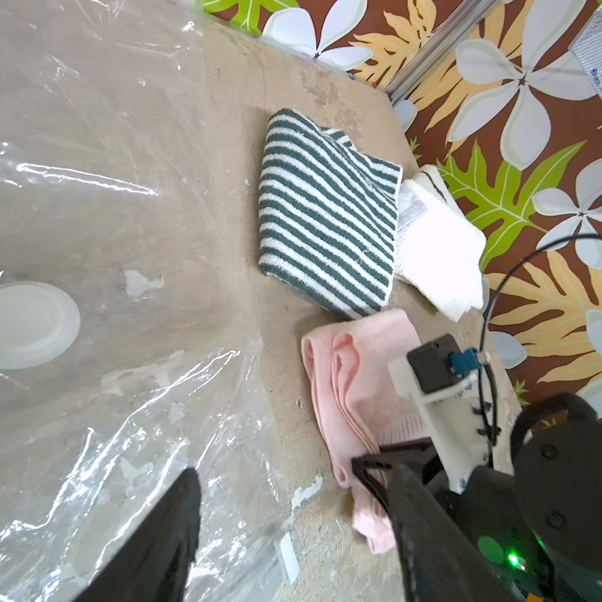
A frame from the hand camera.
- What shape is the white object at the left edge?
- It looks round, like a disc.
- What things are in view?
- Folded cloths, clear plastic sheet, round white object, floral-patterned material, robot arms, cable
- How close are the fingertips to the striped towel at pixel (321, 209), distance-wise? Use a full sentence.
- The straight-line distance between the gripper tips and the striped towel at pixel (321, 209) is 32.2 cm.
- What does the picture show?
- A robot gripper is at a pink cloth beside other folded cloths on a worn surface, with clear plastic on the left and a floral pattern at the top right.
